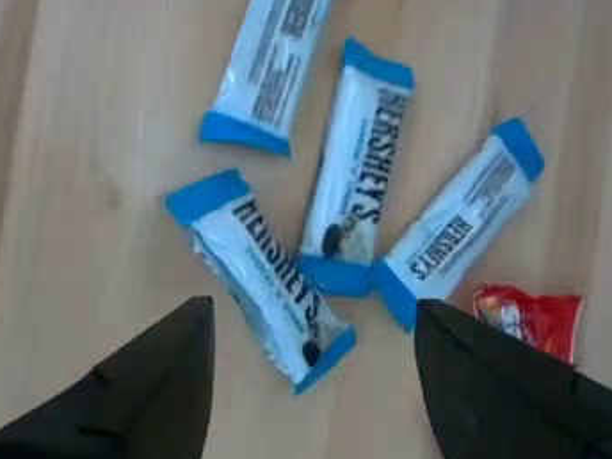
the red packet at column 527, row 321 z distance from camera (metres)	0.247
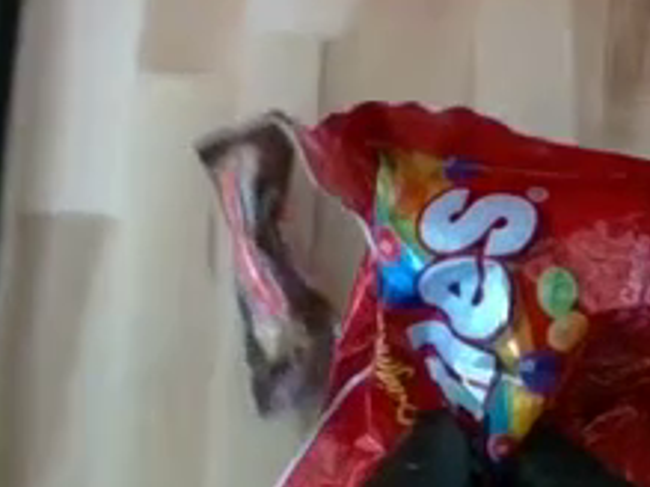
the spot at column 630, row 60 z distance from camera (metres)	0.318
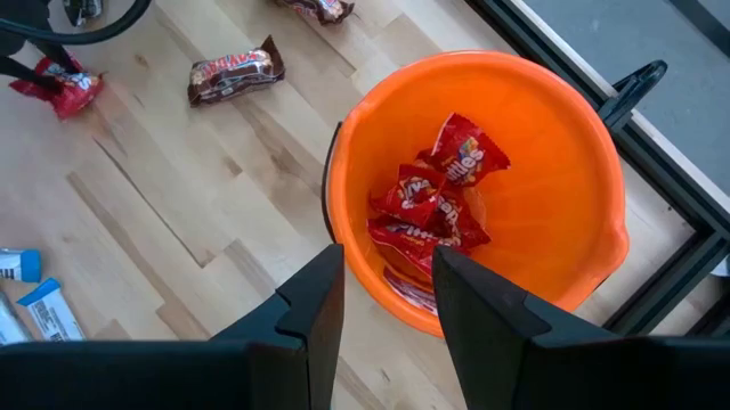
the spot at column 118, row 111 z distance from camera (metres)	0.355
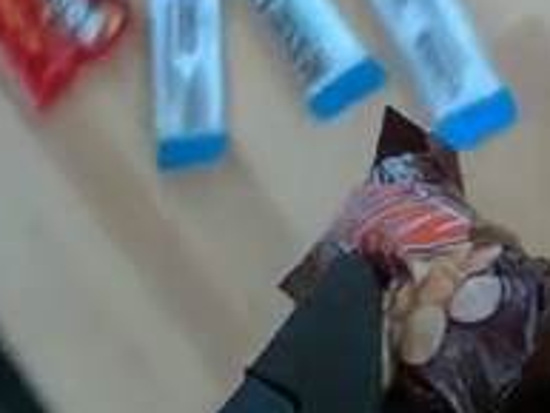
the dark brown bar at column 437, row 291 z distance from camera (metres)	0.092
